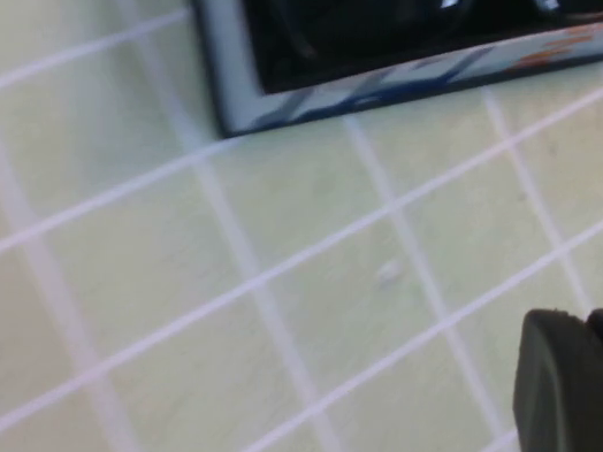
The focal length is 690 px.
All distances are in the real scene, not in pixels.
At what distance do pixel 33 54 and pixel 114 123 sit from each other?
3.0 cm

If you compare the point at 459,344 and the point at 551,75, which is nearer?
the point at 459,344

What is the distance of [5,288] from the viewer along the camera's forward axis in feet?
0.621

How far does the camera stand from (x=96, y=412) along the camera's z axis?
7.42 inches

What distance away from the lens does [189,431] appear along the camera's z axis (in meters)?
0.193

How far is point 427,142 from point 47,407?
13.8cm

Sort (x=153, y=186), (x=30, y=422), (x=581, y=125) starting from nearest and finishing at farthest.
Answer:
(x=30, y=422) < (x=153, y=186) < (x=581, y=125)

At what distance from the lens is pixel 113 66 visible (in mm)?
209

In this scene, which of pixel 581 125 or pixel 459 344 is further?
pixel 581 125

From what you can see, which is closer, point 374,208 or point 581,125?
point 374,208

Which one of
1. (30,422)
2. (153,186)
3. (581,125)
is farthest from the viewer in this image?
(581,125)

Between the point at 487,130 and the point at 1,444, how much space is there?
0.173m

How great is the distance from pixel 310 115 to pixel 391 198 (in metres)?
0.037

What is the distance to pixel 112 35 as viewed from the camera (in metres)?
0.210

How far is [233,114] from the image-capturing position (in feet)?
0.677

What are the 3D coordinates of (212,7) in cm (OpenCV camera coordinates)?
(-2.5, -6.2, 19.9)

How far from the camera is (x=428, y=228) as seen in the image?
22.2cm

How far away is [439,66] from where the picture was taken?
20.3cm

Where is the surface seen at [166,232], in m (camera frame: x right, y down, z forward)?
(-0.039, 0.002, 0.202)

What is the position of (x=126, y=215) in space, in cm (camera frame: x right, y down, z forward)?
(-5.0, -0.3, 20.1)

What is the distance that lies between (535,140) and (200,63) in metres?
0.115

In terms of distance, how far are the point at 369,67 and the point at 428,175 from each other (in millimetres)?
51

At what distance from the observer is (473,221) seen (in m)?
0.226
